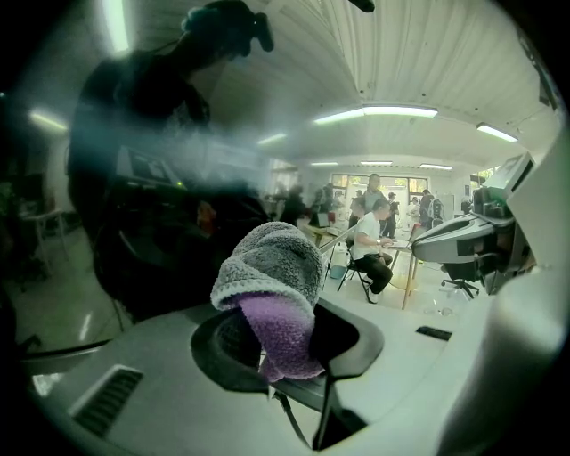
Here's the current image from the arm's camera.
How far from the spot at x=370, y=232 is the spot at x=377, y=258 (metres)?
0.35
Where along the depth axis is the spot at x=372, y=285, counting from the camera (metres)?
1.41
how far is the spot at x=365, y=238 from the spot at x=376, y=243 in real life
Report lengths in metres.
0.18
